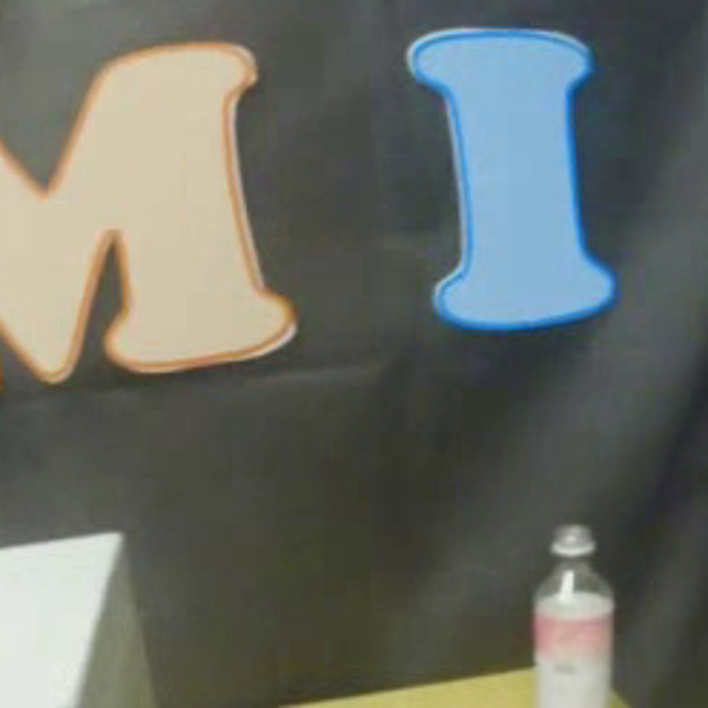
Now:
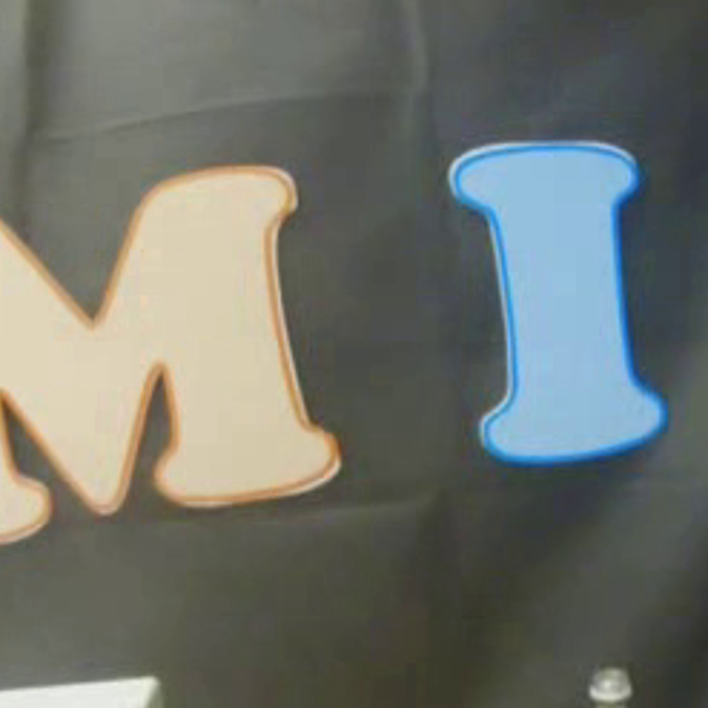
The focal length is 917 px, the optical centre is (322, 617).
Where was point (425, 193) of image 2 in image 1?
[383, 72]
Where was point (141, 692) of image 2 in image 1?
[109, 545]
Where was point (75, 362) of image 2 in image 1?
[27, 230]
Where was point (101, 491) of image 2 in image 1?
[51, 359]
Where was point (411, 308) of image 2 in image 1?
[367, 181]
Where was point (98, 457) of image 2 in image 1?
[48, 324]
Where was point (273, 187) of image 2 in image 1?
[233, 63]
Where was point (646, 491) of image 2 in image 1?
[599, 359]
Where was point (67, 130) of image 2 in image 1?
[23, 12]
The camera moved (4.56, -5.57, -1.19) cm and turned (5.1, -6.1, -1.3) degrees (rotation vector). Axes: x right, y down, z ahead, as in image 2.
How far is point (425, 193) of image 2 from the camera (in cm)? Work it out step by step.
Same point in image 1: (383, 72)
Lens distortion: too large to triangulate
Depth ≈ 67.9 cm
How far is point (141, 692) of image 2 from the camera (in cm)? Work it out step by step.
Same point in image 1: (109, 545)
Lens distortion: too large to triangulate
Depth ≈ 57.0 cm
